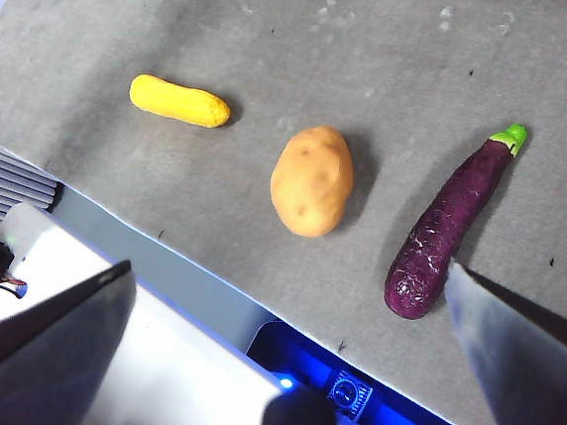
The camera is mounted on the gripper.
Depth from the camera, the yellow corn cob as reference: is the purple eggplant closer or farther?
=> closer
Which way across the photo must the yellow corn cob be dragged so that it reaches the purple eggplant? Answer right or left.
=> right
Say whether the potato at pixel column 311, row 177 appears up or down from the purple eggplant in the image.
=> up
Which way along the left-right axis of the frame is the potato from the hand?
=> right
